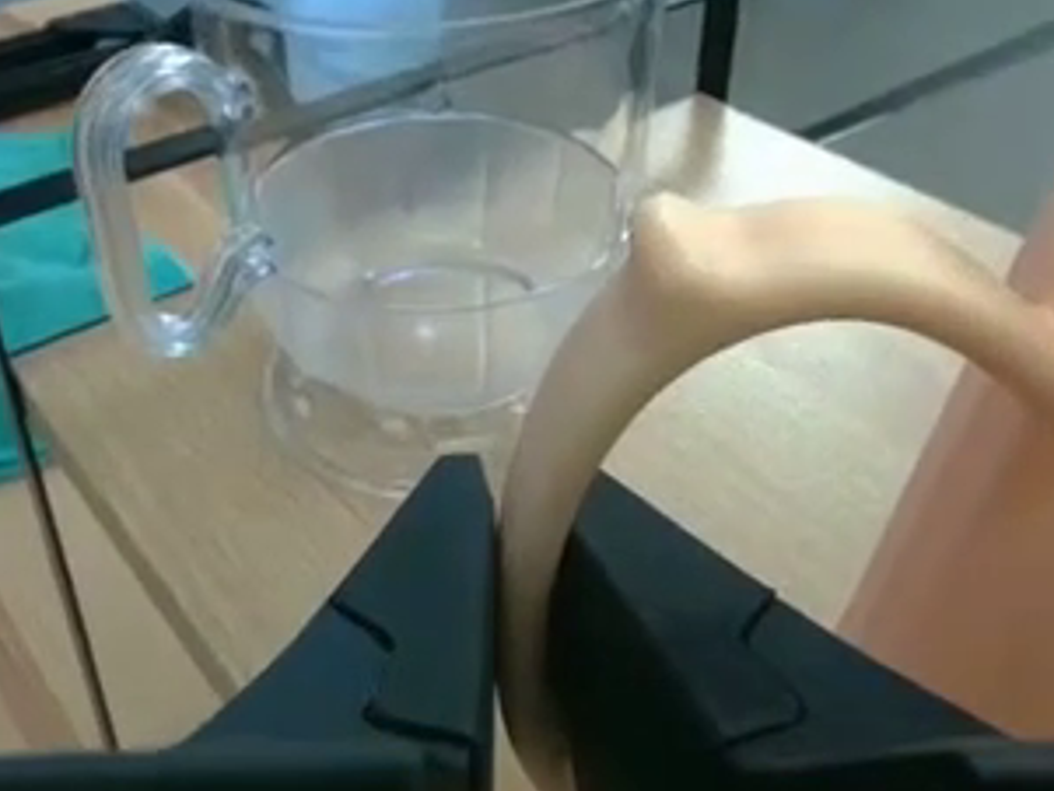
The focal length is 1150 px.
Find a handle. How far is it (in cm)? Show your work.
Pixel: (152, 71)
Opposite edges: (155, 43), (188, 356)
Apparent size = √((188 − 155)² + (356 − 43)²) = 315 px
Real size ≈ 4.3 cm
Depth = focal length × real size ÷ apparent size = 1150 × 4.3 ÷ 315 = 15.7 cm
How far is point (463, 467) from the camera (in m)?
0.10
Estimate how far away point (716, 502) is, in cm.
18.4
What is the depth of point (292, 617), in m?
0.17
